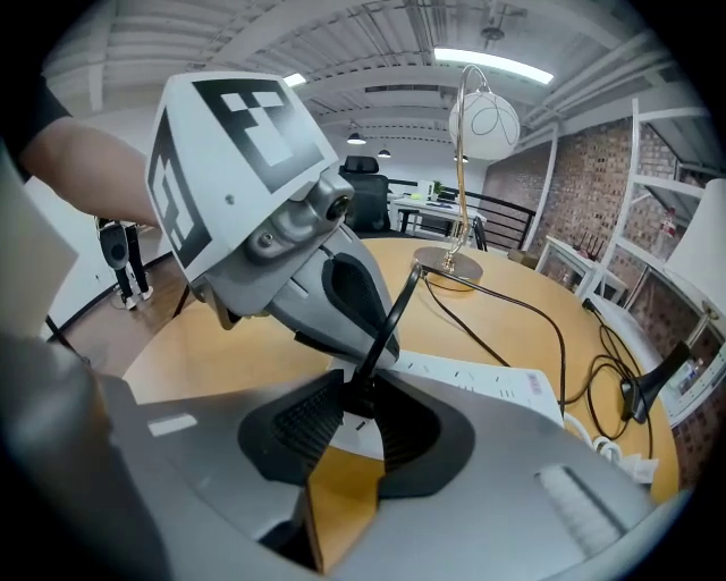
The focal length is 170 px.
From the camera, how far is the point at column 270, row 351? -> 17.5 centimetres
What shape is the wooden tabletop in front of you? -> Round
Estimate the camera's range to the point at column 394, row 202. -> 142.1 centimetres
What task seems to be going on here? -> A black cable is being handled with two grippers, seemingly to plug it into the white power strip.
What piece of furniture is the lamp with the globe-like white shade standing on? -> The lamp is standing on the wooden table.
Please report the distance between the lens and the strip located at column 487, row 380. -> 12.1 centimetres
